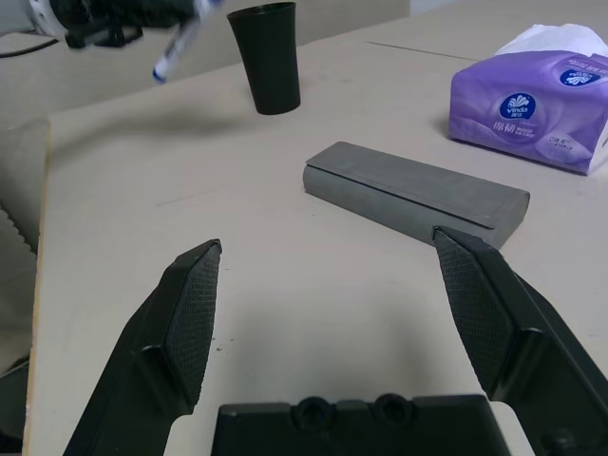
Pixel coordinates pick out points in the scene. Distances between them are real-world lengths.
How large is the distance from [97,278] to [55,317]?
0.037 m

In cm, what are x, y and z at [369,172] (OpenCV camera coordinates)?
(5.2, -4.1, 27.8)

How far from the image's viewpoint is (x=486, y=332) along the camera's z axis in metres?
0.091

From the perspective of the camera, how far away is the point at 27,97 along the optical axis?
0.902 metres

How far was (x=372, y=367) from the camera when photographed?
184mm

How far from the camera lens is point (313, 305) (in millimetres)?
221

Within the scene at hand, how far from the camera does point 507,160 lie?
0.317 meters

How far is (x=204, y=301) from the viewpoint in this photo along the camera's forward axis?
11.1cm

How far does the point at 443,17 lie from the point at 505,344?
0.938 m

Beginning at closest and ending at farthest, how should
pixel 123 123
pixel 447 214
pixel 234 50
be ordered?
pixel 447 214
pixel 123 123
pixel 234 50

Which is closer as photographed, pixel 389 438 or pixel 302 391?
pixel 389 438

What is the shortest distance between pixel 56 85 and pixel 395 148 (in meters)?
0.929

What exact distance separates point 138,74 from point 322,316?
99.2 centimetres

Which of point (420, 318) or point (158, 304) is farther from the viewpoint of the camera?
point (420, 318)

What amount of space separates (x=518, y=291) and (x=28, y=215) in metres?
1.240

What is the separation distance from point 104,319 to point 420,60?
1.894 feet

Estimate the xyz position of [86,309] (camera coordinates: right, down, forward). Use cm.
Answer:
(-14.1, 5.4, 24.6)

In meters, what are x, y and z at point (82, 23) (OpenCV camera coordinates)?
(-0.193, -0.182, 0.329)

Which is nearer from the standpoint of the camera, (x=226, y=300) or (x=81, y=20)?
(x=226, y=300)

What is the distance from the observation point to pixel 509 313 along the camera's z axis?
0.265 ft

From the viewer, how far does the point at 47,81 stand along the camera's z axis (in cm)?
90.5

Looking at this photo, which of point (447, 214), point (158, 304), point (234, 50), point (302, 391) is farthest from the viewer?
point (234, 50)

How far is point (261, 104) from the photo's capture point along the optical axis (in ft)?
1.586
